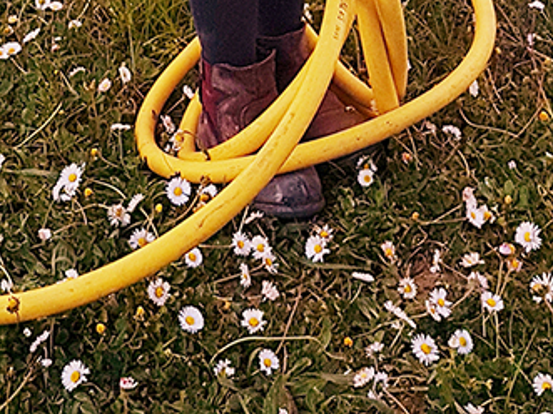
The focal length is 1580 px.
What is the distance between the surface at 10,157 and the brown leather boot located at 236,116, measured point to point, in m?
0.241 metres
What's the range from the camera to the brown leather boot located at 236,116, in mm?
1446 millimetres
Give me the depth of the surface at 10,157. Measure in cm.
153.5 centimetres
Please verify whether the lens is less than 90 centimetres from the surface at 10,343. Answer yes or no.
no
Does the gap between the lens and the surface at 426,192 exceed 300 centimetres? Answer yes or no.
no
